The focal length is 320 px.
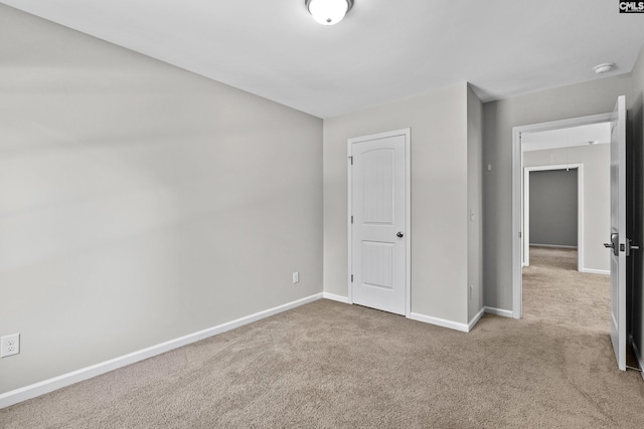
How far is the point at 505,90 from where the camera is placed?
338cm

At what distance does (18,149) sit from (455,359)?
344cm

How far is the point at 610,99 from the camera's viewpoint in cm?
304

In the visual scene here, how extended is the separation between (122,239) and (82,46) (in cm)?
141

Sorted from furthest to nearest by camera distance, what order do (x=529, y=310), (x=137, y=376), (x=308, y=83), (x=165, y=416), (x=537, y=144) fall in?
(x=537, y=144) → (x=529, y=310) → (x=308, y=83) → (x=137, y=376) → (x=165, y=416)

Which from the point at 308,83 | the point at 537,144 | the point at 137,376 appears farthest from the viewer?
the point at 537,144

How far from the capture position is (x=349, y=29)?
2.25 metres

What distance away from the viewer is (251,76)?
3.03 meters

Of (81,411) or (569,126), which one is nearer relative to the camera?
(81,411)

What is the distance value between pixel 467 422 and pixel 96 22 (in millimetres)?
3434

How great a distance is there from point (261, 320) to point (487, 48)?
3.30 meters

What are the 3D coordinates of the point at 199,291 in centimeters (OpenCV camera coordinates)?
(-114, 72, 299)

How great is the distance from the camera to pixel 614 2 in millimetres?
1953

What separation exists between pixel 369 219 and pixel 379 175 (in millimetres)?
552

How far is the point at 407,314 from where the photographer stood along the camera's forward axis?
359 centimetres

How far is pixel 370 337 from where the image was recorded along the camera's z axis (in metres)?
3.06

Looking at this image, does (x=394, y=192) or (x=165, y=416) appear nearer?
(x=165, y=416)

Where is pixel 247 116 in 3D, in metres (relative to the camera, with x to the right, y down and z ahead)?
(-0.79, -1.04, 3.40)

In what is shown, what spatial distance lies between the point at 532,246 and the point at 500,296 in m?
7.13

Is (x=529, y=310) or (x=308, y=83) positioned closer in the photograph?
(x=308, y=83)

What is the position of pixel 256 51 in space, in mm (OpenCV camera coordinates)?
(-527, -1304, 2566)

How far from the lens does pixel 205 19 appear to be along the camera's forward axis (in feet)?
7.00

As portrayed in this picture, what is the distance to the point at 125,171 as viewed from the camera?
8.18 ft
